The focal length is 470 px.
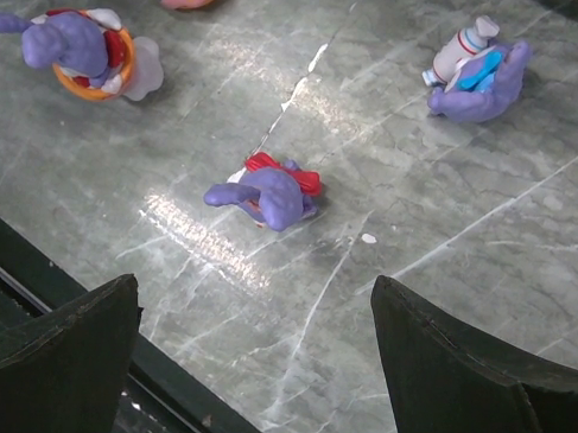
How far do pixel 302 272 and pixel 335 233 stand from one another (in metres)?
0.03

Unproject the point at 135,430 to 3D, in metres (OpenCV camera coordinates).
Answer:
(-0.099, 0.139, 0.294)

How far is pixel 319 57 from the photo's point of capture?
0.908ft

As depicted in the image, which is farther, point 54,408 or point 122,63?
point 122,63

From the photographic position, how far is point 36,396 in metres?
0.08

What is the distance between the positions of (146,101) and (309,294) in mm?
159

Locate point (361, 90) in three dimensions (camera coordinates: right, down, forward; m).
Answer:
(0.041, -0.072, 0.272)

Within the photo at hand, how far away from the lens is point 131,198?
0.978ft

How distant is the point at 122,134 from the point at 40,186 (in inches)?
2.77

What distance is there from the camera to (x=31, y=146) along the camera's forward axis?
313 mm

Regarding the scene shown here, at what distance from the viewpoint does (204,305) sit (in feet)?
0.94

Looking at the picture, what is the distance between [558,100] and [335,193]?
0.13m

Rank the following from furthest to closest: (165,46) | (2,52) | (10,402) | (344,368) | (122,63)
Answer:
(2,52)
(165,46)
(344,368)
(122,63)
(10,402)

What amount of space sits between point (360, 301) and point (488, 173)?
0.328ft

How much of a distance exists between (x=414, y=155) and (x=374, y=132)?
0.03m

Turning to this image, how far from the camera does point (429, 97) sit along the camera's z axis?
0.783ft

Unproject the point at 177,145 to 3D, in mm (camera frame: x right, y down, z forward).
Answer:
(-70, -45, 293)

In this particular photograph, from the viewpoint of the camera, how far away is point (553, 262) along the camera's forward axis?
9.93 inches

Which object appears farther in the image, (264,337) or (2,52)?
(2,52)

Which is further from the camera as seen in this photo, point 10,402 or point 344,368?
point 344,368

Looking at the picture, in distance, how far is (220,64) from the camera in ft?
0.94

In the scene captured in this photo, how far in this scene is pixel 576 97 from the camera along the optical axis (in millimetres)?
252

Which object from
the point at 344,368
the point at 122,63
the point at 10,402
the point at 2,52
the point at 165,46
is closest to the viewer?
the point at 10,402
